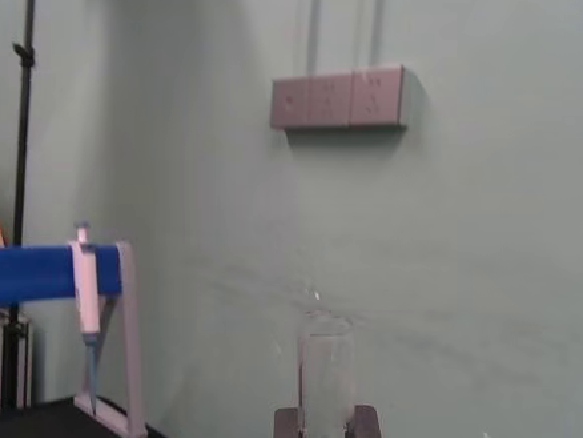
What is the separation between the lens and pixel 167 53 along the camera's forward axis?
1237 mm

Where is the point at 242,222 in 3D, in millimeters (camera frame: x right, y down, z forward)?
(-97, 9, 1055)

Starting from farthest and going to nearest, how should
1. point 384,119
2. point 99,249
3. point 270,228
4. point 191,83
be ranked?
point 191,83, point 270,228, point 384,119, point 99,249

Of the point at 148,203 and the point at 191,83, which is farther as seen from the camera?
the point at 148,203

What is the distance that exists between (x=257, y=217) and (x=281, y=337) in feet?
0.77

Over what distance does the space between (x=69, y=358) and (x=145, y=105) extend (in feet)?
2.65

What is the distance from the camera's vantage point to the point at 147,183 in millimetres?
1281

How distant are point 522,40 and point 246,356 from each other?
734 millimetres

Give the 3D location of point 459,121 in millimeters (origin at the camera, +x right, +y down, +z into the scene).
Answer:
(243, -140, 759)

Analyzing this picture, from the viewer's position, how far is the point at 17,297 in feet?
2.09

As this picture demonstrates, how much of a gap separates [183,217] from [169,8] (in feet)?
1.60

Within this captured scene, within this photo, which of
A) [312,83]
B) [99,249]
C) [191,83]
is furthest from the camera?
[191,83]

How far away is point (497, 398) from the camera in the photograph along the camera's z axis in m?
0.71

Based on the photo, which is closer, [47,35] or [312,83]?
[312,83]

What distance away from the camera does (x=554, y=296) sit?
0.67 metres

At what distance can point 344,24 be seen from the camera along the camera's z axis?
899 mm

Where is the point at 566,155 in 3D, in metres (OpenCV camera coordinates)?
(0.349, -0.081, 0.664)

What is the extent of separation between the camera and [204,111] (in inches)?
44.89

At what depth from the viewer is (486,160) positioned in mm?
732

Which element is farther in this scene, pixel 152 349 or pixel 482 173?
pixel 152 349

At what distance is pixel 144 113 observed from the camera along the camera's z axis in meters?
1.29

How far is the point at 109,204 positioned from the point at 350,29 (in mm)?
818
